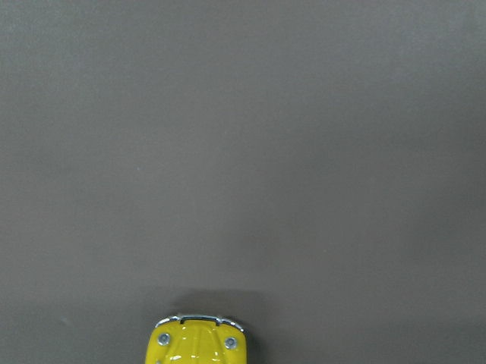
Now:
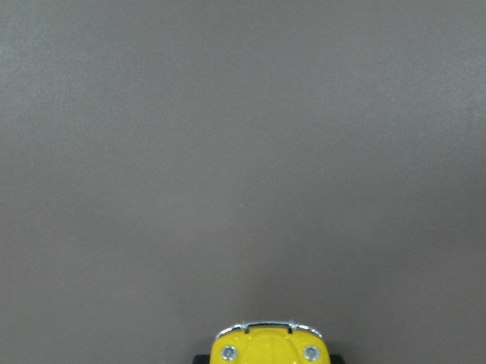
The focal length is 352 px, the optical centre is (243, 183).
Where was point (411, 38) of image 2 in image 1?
out of view
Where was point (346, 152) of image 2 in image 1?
[248, 118]
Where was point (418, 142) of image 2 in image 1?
[324, 107]
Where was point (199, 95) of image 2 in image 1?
[88, 55]
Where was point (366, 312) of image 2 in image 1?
[262, 275]
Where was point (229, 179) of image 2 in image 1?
[125, 146]
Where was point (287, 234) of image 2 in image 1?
[185, 202]
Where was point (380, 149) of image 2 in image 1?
[284, 115]
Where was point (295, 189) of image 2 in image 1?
[193, 156]
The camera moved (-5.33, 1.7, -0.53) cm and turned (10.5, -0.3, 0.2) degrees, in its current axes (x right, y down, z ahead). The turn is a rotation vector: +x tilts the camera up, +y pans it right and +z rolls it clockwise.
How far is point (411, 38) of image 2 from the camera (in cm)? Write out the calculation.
Match in image 1: out of view, so can't triangulate
Estimated depth ~ 20.1 cm
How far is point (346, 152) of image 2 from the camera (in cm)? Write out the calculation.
Match in image 1: (248, 118)
Lens distortion: small
Without the rotation = (248, 118) rotated by (-10.5, 0.3, -0.2) degrees = (250, 183)
Disparity in x = 250 - 346 = -96 px
Pixels from centre = 250 - 243 = 7 px
Depth = (focal length * move right - pixels from centre * move ahead) / disparity = (352 * (-5.33) - 7 * (-0.53)) / (-96) = (-1876.16 - (-3.71)) / (-96) = -1872.45 / (-96) = 19.5 cm
